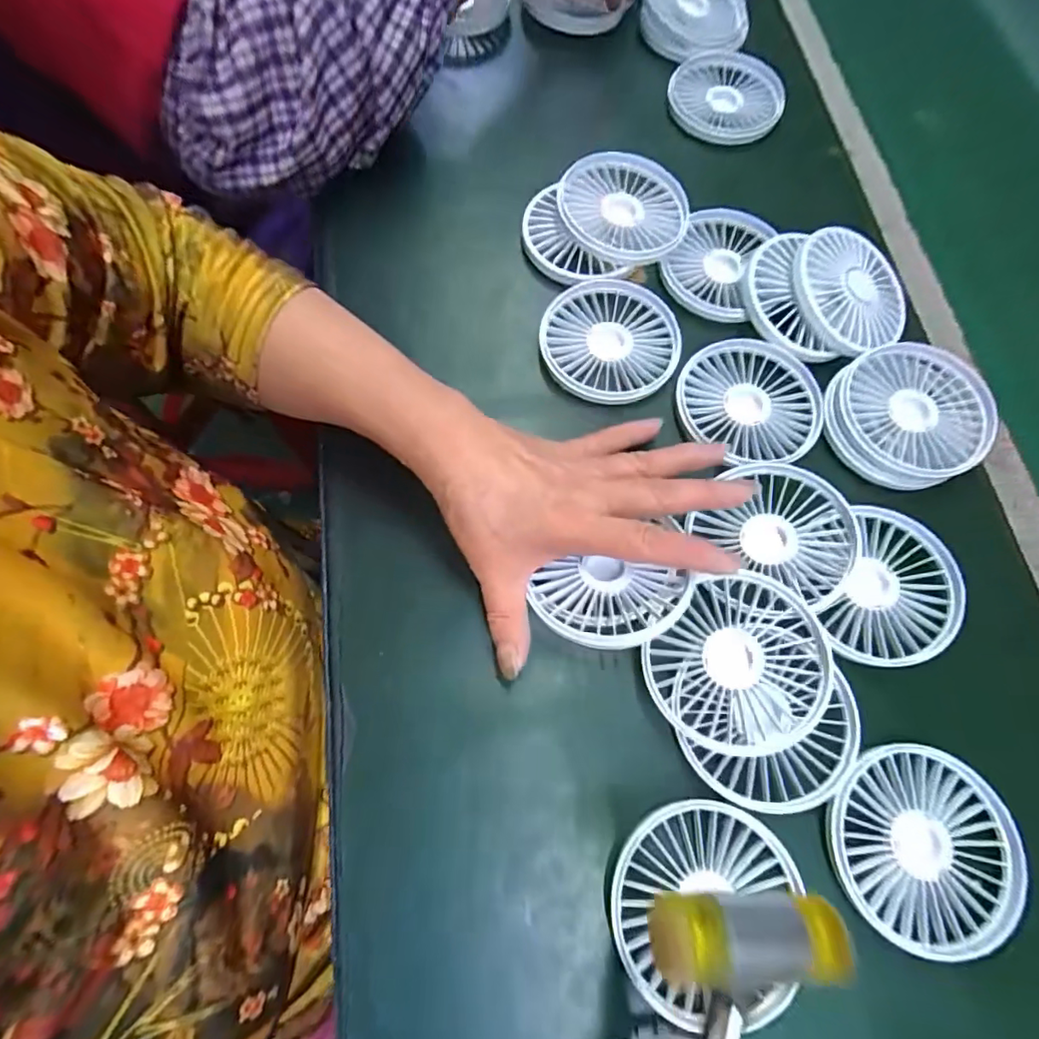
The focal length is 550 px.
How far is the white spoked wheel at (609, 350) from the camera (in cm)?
35.6
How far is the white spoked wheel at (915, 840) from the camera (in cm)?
26.5
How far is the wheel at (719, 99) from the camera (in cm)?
44.8
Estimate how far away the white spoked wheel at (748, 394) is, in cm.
34.5
